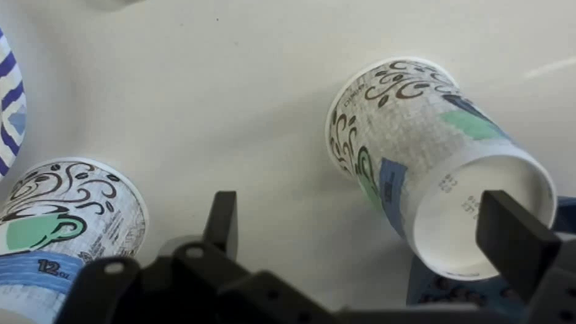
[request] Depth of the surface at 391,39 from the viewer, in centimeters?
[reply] approx. 26.4 centimeters
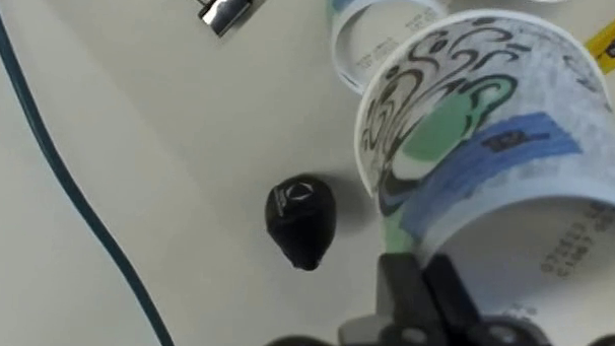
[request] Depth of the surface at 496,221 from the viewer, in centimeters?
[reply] approx. 16.7 centimeters
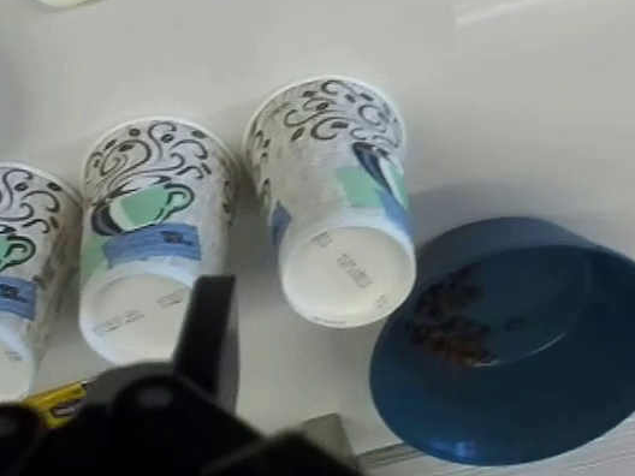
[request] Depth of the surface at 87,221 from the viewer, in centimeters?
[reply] approx. 43.1 centimeters
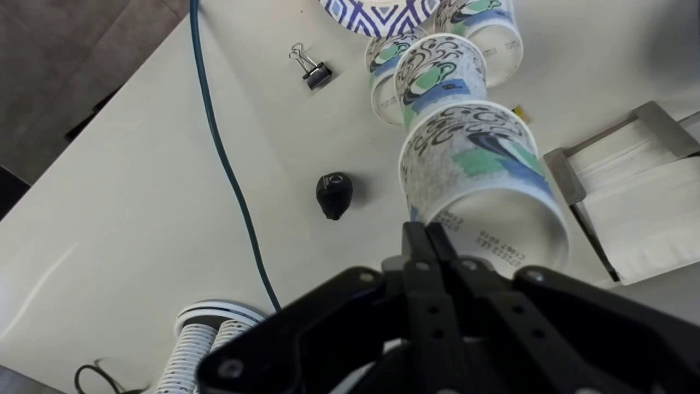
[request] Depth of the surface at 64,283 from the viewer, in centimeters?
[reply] approx. 86.5 centimeters
